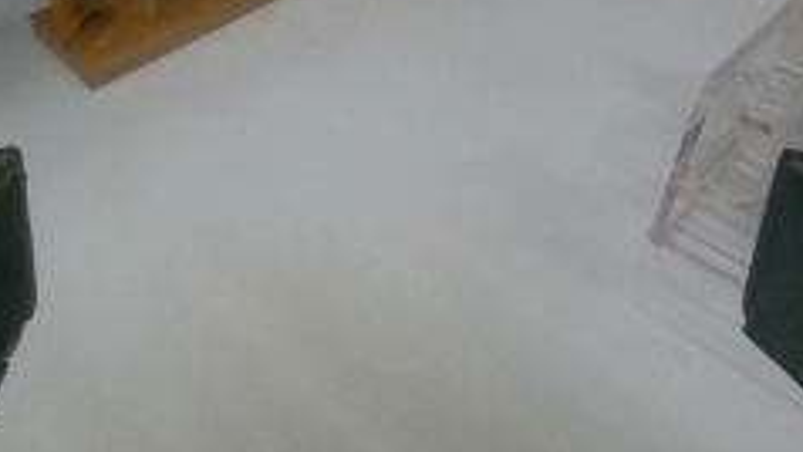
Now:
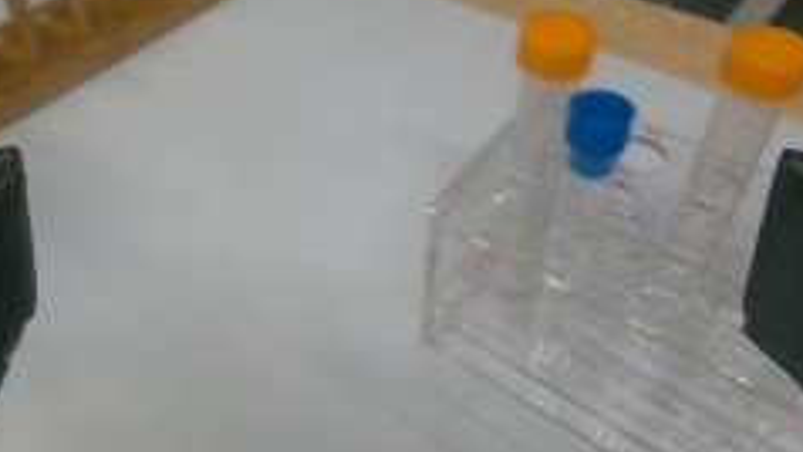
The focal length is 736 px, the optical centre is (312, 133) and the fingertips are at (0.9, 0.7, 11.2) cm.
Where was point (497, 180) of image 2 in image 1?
[765, 67]
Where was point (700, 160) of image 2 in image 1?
out of view
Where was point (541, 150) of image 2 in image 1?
out of view
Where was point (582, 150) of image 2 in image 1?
out of view
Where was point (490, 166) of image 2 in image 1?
[760, 53]
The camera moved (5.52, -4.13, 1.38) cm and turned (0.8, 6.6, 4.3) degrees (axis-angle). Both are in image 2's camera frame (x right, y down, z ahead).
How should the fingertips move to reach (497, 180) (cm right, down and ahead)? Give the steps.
Match in image 1: (765, 67)
Lens distortion: small
With the camera's turn undone = (765, 67) rotated by (-0.8, -6.6, -4.3) degrees = (650, 52)
Disparity in x = 650 − 497 = 153 px
Pixels from centre = 650 − 312 = 338 px
Depth = (focal length × move right − pixels from centre × move ahead) ÷ disparity = (736 × 5.52 − 338 × 1.38) ÷ 153 = (4062.72 − 466.44) ÷ 153 = 3596.28 ÷ 153 = 23.5 cm
Right of the camera = (x − centre x) × depth ÷ focal length = (497 − 312) × 23.5 ÷ 736 = 5.9 cm
Down from the camera = (y − centre y) × depth ÷ focal length = (180 − 133) × 23.5 ÷ 736 = 1.5 cm
From the fingertips = (right, down, depth) − fingertips = (5.9, 1.5, 23.5) − (0.9, 0.7, 11.2) = (5.0, 0.8, 12.3) cm
Between the fingers? no
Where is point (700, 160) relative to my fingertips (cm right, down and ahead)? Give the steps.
Match in image 1: out of view, so can't triangulate
Depth ≈ 22.0 cm
Right of the camera = (x − centre x) × depth ÷ focal length = (700 − 312) × 22.0 ÷ 736 = 11.6 cm
Down from the camera = (y − centre y) × depth ÷ focal length = (160 − 133) × 22.0 ÷ 736 = 0.8 cm
From the fingertips = (right, down, depth) − fingertips = (11.6, 0.8, 22.0) − (0.9, 0.7, 11.2) = (10.7, 0.1, 10.8) cm
Between the fingers? no
